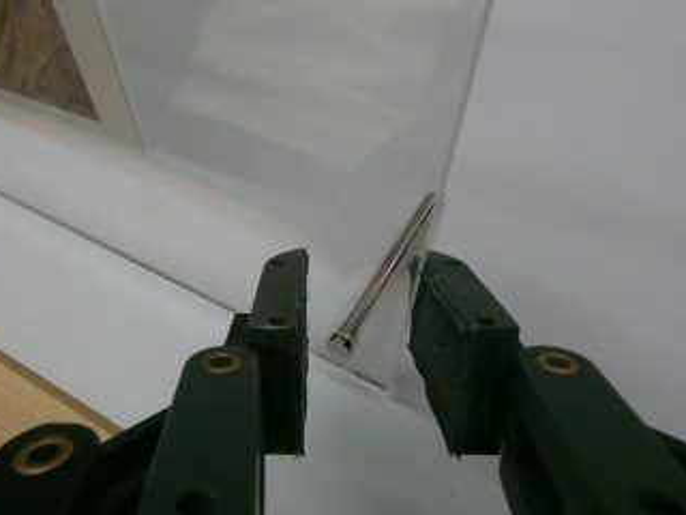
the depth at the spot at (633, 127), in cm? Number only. 17.5
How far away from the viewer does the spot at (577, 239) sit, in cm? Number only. 15.4
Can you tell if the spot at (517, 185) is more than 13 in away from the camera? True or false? False.
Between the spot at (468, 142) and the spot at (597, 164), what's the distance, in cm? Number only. 4.5
